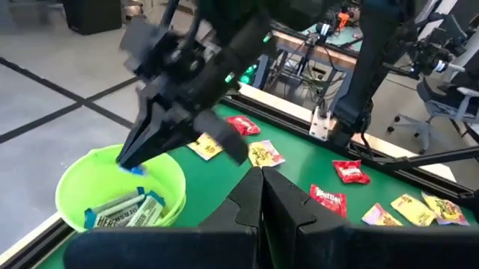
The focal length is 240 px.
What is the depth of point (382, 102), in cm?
324.9
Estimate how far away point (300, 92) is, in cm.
277.7
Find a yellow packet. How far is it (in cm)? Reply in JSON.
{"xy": [413, 209], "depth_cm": 54.1}
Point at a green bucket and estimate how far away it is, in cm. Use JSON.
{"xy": [95, 181], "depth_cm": 34.6}
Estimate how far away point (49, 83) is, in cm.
202.7
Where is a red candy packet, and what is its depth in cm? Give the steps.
Location: (331, 200)
Edges: (310, 189), (345, 206)
Size in the image = √((345 − 310)² + (206 − 189)²) = 39 px
True size ≈ 8.0 cm
Distance from the camera = focal length × true size ÷ size in the image = 240 × 8.0 ÷ 39 = 49.2 cm
